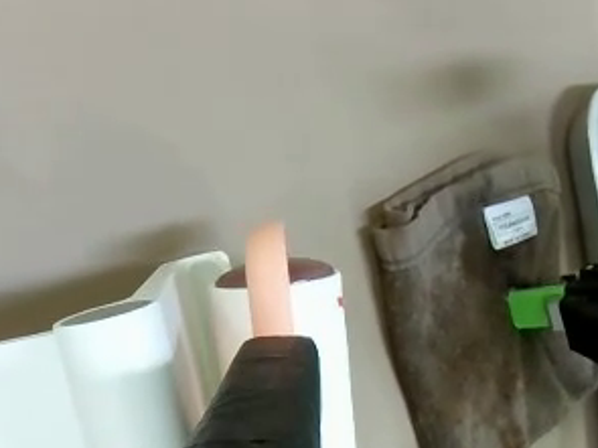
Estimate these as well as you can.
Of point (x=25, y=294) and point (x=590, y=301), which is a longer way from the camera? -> point (x=590, y=301)
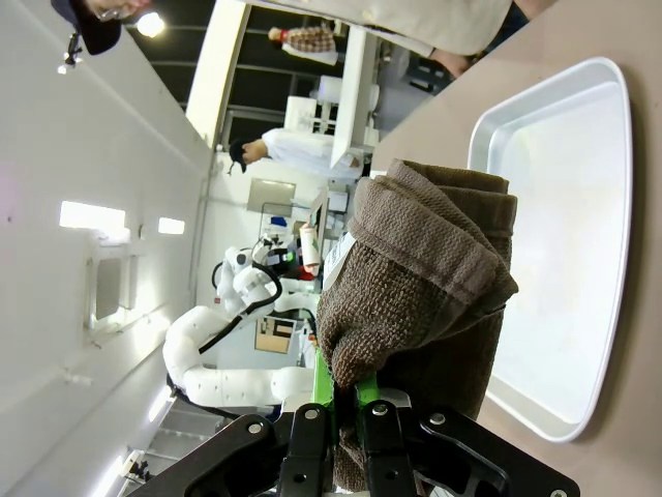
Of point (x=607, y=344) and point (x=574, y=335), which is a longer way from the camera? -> point (x=574, y=335)
